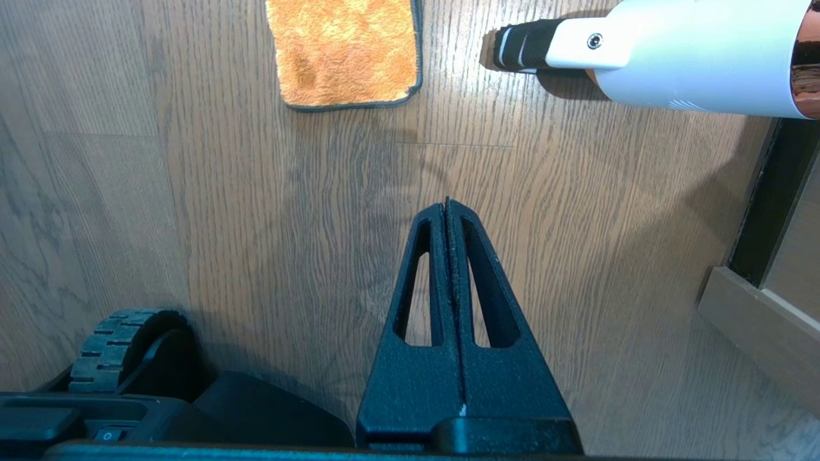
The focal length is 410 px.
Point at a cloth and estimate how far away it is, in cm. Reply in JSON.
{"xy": [346, 50], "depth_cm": 39.2}
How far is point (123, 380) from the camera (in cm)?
39.7
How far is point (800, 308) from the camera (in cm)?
36.5
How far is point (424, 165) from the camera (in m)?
0.435
